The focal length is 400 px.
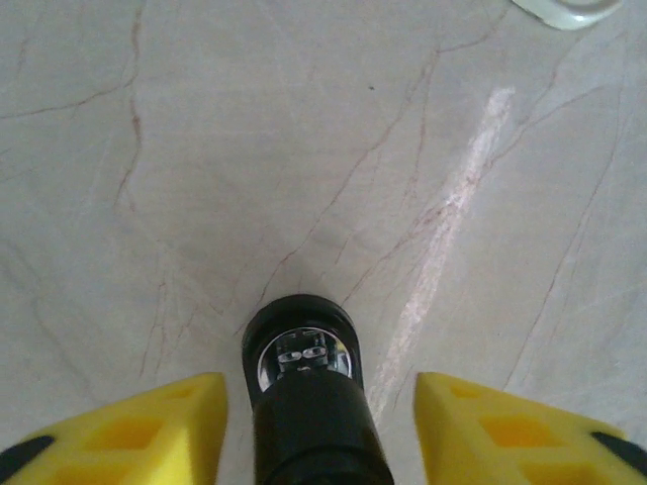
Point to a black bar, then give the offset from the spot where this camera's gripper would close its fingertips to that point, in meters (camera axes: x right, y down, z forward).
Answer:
(308, 414), offset (-0.003, -0.002, -0.016)

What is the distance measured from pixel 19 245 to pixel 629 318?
0.203 meters

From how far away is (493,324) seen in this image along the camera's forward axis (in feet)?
0.448

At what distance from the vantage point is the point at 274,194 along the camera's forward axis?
4.64 inches

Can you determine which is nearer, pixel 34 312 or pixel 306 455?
pixel 306 455

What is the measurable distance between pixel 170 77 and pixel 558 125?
11.9 centimetres

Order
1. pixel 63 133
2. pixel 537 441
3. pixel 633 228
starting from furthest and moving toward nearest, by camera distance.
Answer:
pixel 633 228 > pixel 63 133 > pixel 537 441

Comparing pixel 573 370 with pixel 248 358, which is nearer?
pixel 248 358

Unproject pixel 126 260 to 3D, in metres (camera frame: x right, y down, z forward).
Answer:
(-0.056, 0.005, 0.116)

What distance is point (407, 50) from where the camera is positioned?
0.115 m

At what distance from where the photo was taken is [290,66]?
0.366 ft

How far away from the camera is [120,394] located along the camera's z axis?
0.404 feet

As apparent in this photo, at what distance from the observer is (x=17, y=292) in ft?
0.371

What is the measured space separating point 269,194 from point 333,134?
1.01 inches

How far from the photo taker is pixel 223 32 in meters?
0.107

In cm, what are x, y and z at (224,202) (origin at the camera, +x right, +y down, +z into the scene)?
(-2.7, -1.2, 11.6)

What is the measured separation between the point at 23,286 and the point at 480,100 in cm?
14.6

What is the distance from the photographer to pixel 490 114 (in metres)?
0.122
